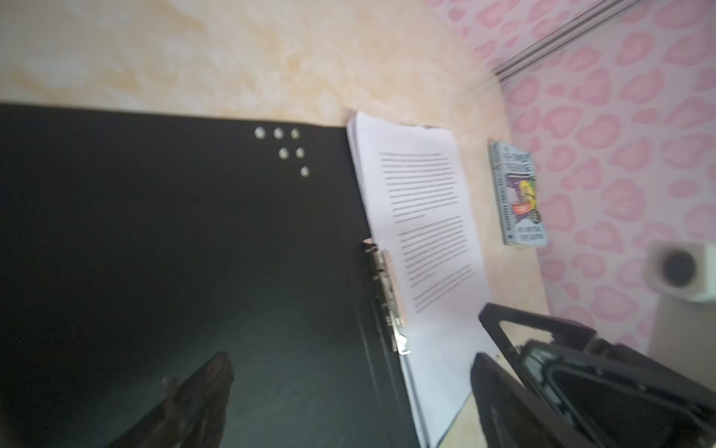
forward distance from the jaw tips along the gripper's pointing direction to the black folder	57 mm
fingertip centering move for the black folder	92 mm to the left / 13 mm up
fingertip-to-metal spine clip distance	148 mm
